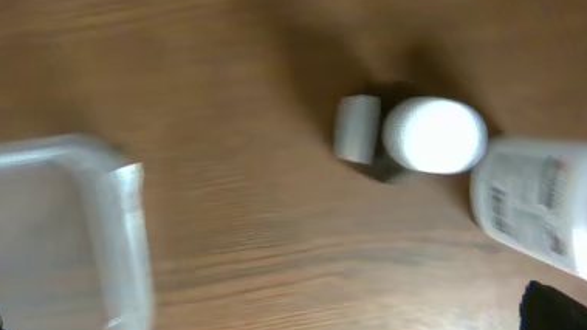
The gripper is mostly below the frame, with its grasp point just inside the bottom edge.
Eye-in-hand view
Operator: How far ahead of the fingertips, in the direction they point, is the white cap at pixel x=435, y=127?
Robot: About 114 millimeters.
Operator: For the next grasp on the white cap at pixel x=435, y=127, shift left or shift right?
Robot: Right, that's it.
